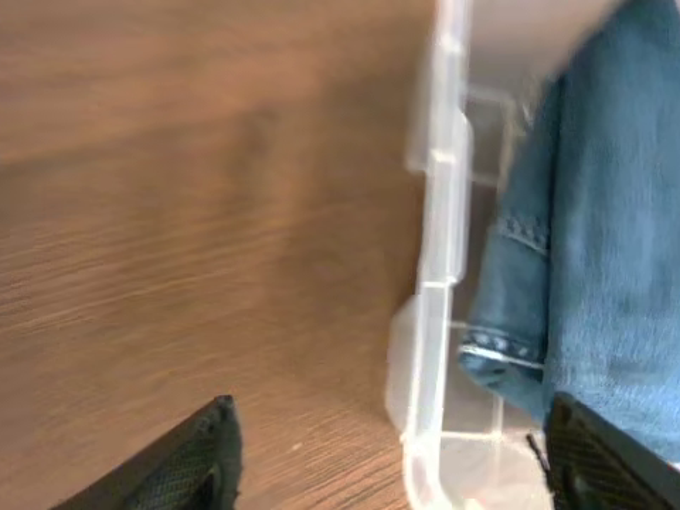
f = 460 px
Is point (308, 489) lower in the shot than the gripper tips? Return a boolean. True.
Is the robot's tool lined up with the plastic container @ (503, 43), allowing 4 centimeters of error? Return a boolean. false
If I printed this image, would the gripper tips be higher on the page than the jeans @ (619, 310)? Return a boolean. False.
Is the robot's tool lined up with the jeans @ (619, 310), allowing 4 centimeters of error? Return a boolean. false
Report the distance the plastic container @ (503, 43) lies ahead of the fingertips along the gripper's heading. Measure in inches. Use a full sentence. Along the gripper's pointing direction, the plastic container @ (503, 43) lies ahead of the fingertips by 12.2 inches.
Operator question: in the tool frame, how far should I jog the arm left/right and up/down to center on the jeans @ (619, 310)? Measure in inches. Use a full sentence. To line the gripper up with the jeans @ (619, 310) in its own frame, it should move 3.9 inches right and 1.6 inches down.
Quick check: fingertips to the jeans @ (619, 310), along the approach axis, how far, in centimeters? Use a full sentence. The approach-axis offset between the TCP and the jeans @ (619, 310) is 10.3 centimeters.
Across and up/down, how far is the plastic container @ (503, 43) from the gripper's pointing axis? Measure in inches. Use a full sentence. To center the plastic container @ (503, 43) on the tool axis, the gripper moves 3.1 inches right and 2.5 inches up.
